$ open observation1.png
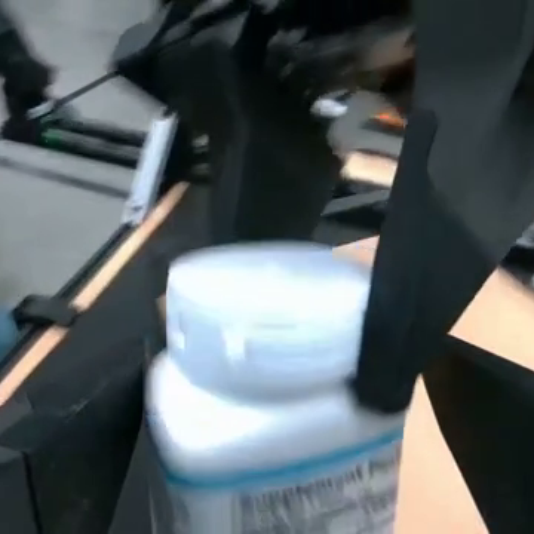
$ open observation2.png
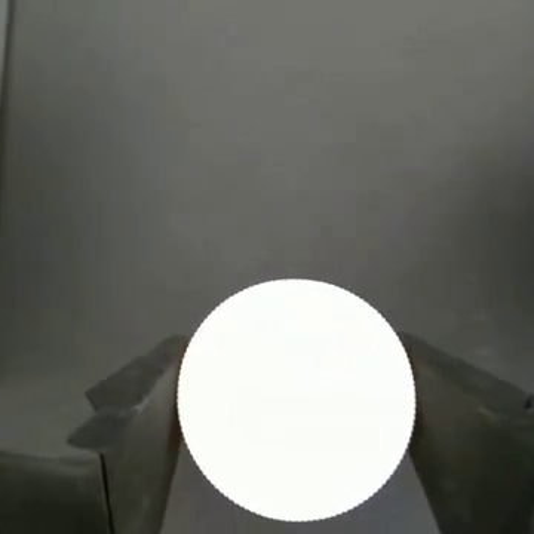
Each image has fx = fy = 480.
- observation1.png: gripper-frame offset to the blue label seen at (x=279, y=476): left by 0 centimetres; down by 1 centimetre; back by 3 centimetres
